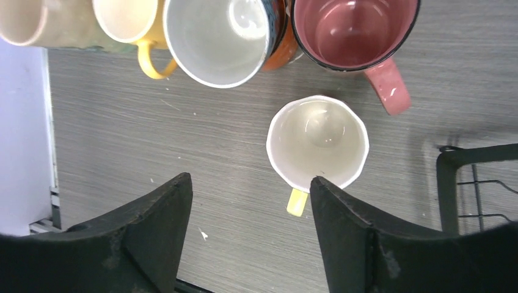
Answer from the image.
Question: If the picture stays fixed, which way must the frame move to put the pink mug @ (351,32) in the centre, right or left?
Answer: Right

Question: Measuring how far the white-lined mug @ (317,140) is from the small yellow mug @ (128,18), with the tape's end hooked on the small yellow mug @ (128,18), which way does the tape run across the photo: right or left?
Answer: Right

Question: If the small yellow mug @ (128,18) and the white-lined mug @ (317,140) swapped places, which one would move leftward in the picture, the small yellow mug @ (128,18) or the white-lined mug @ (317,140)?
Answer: The white-lined mug

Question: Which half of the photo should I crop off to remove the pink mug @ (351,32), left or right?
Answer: Right

